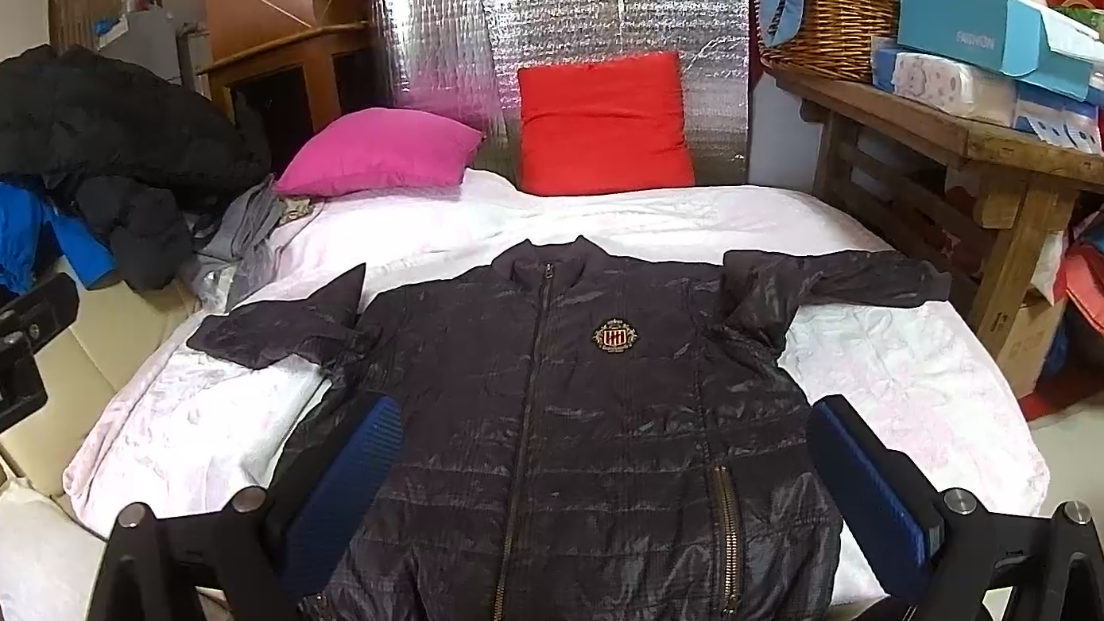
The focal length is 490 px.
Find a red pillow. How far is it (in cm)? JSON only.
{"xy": [597, 126], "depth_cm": 112.1}
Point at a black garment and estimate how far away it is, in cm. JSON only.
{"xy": [601, 506], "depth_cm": 34.5}
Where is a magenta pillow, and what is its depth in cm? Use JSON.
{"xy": [376, 147], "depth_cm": 84.4}
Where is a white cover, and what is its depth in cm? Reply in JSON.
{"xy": [199, 427], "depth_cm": 42.1}
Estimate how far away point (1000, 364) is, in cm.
67.4
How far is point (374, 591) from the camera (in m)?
0.271
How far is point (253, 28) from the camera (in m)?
0.913
